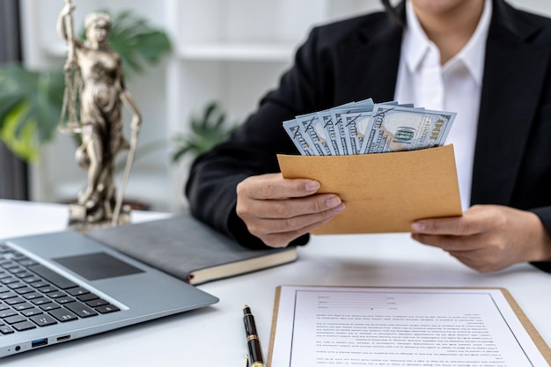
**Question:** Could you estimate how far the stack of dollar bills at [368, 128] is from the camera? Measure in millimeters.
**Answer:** Roughly 1270 millimeters from the viewpoint.

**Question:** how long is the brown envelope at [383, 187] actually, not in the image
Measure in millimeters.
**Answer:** 211 millimeters end to end.

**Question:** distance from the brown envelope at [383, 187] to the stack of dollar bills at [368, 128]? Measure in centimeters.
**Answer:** That's roughly 10.0 centimeters.

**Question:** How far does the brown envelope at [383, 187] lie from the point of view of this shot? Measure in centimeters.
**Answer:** The camera is 134.1 centimeters from the brown envelope at [383, 187].

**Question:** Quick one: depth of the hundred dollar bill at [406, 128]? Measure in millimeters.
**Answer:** It's 1277 millimeters away.

